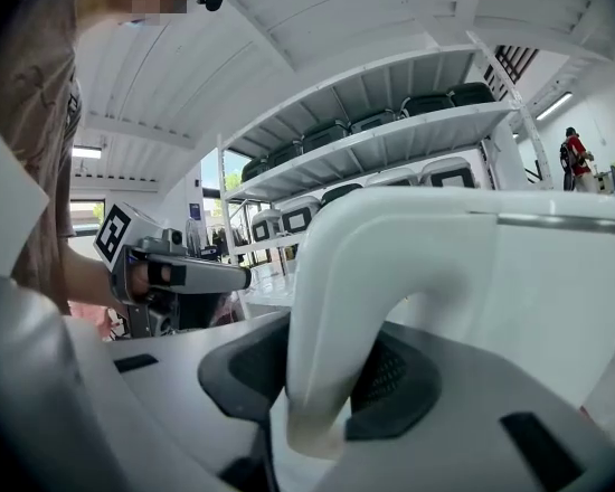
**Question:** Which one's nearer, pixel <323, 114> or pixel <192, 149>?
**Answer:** pixel <323, 114>

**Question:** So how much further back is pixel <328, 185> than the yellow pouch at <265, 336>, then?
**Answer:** no yellow pouch visible

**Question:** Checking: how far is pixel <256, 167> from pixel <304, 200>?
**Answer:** about 509 mm

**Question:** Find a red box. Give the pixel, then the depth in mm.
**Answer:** red box not found

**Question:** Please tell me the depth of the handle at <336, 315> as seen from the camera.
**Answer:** about 62 mm

